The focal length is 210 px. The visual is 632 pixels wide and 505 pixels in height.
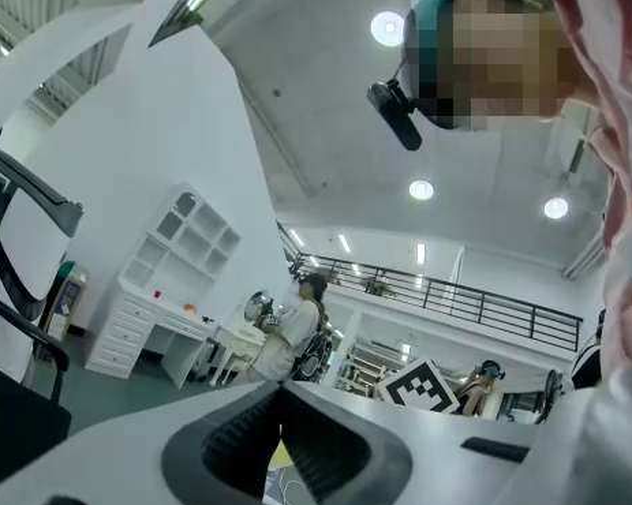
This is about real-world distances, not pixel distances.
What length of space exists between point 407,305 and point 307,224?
16.063 ft

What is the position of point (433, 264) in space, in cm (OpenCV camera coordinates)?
(422.9, 33.1, 715.5)

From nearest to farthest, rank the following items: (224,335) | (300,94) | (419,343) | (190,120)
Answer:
(190,120)
(224,335)
(300,94)
(419,343)

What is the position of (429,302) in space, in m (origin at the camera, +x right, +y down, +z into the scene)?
(2.520, 1.025, 4.298)

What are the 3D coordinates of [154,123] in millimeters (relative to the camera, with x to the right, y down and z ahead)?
(-1506, -1359, 1516)

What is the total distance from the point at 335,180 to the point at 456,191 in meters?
3.452

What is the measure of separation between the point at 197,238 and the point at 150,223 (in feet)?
1.777

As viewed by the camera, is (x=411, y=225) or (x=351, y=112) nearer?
(x=351, y=112)

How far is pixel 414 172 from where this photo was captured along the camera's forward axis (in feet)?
17.018

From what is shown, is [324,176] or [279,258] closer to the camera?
[279,258]

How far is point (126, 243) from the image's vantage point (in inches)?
56.80

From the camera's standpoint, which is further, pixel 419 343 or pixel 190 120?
pixel 419 343

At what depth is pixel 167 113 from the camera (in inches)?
62.83

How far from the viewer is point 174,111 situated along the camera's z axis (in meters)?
1.650

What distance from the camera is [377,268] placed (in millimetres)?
6082

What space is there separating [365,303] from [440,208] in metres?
3.459

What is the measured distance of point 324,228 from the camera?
311.24 inches

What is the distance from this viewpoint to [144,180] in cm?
152.6

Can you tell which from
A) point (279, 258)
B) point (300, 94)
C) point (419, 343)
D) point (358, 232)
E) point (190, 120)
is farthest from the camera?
point (358, 232)

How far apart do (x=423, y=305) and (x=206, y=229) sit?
182.38 inches

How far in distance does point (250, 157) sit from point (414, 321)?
172.22 inches

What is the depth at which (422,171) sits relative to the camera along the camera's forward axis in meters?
5.048

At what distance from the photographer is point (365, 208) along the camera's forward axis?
6826mm
